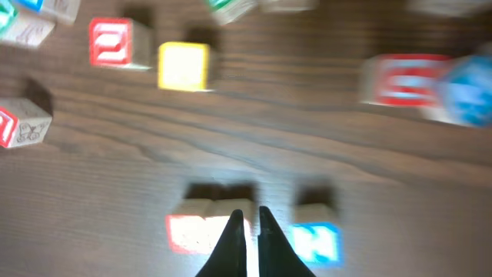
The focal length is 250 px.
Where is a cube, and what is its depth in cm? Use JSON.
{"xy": [24, 119], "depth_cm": 19.8}
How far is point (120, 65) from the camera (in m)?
0.173
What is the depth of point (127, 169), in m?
0.220
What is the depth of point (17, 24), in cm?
18.3
